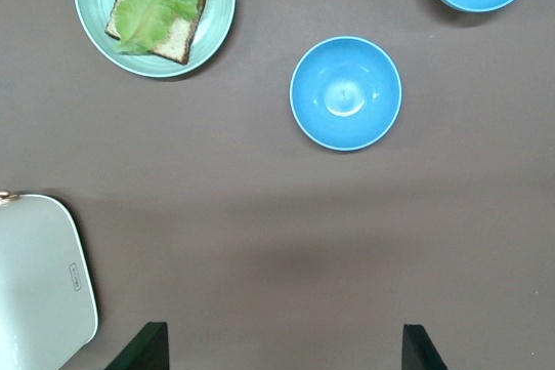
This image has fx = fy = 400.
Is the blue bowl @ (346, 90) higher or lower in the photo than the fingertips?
higher
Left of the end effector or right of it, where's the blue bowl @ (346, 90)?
right
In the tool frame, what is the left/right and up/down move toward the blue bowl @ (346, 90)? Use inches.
right: 2, up: 6
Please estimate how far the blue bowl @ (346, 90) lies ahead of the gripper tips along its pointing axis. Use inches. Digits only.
14
